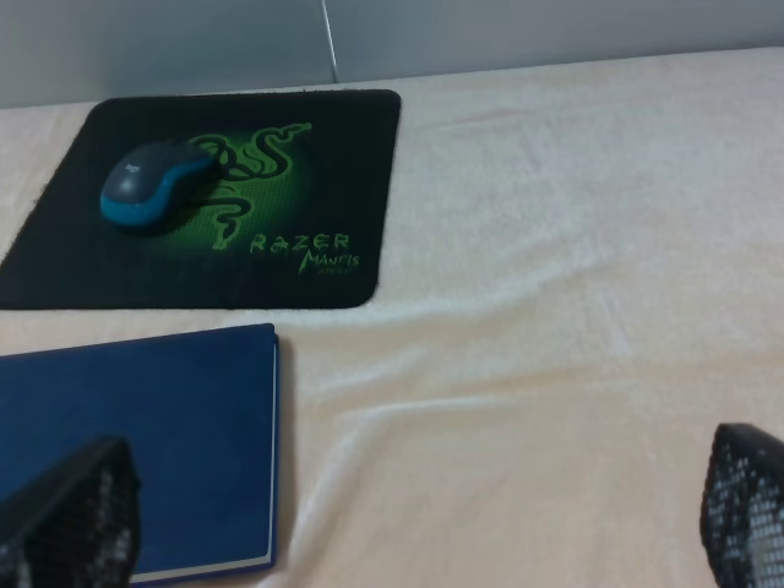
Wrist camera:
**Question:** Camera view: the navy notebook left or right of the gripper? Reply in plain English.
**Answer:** Pretty sure it's left.

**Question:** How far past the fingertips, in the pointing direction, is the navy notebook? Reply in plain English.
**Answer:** That'd be 0.277m.

